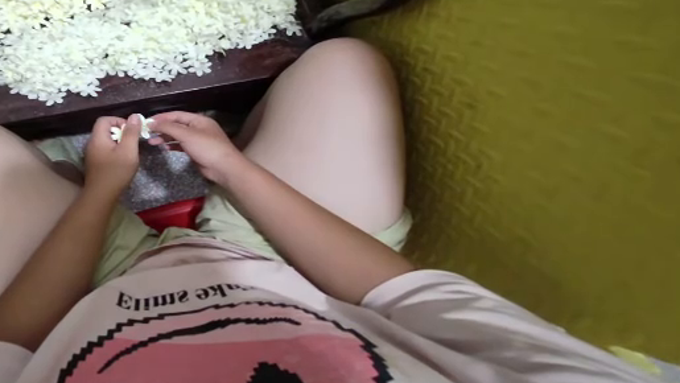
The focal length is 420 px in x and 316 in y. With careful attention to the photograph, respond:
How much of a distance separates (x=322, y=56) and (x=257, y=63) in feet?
0.417

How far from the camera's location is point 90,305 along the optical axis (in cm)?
28.2

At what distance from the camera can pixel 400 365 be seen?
0.255 m

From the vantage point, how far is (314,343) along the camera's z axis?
0.268 metres

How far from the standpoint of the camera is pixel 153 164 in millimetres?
804

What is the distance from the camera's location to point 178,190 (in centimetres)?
81.4

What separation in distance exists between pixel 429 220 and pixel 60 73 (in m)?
0.501

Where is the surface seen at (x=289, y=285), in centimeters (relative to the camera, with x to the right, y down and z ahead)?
(-4.2, 10.0, 37.1)

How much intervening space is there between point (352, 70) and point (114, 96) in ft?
0.962

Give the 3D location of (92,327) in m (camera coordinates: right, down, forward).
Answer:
(-0.163, 0.128, 0.271)

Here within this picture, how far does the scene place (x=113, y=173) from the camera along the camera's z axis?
14.19 inches

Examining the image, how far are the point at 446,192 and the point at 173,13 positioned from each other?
16.66 inches

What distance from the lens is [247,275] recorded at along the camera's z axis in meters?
0.366

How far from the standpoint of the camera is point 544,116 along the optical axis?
0.373 meters

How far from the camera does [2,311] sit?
0.275m

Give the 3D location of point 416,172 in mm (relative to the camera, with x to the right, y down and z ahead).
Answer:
(79, -33, 562)
